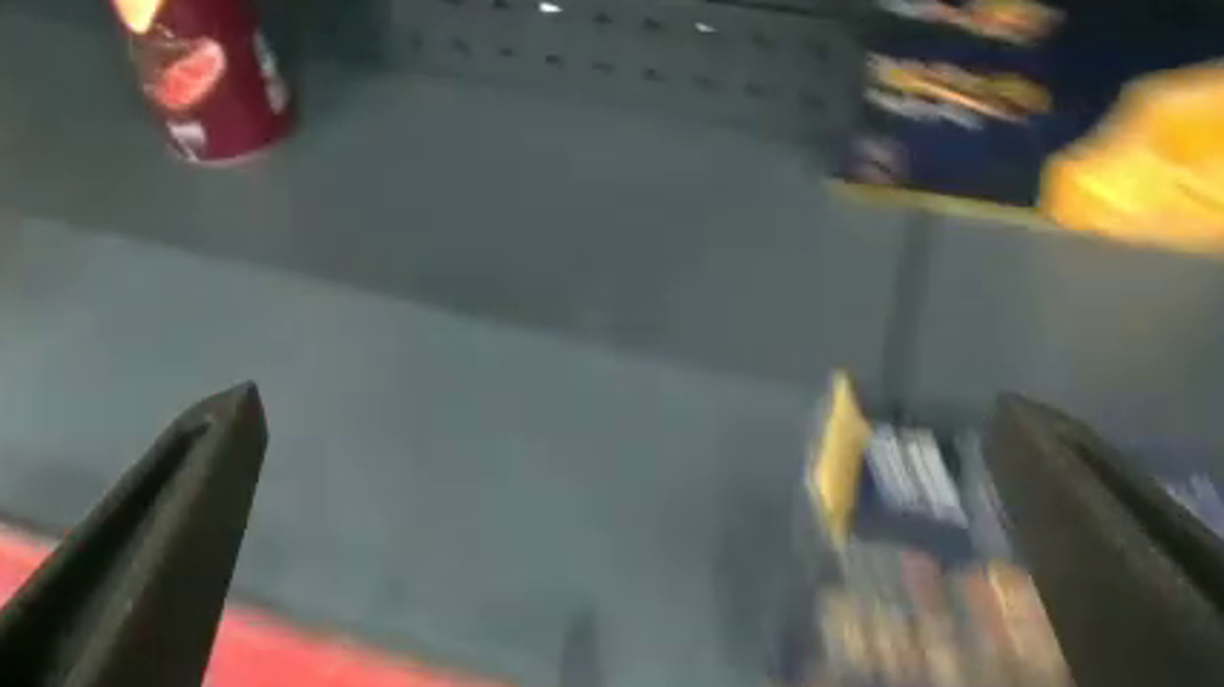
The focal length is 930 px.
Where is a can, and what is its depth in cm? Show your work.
Pixel: (208, 73)
Edges: (134, 57), (251, 9)
Span in the image = √((251 − 134)² + (57 − 9)²) = 126 px
True span ≈ 5.6 cm
Distance from the camera = focal length × true span / span in the image = 930 × 5.6 / 126 = 41.3 cm
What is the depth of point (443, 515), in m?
0.339
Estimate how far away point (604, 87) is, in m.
0.462
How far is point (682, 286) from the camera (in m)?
0.392
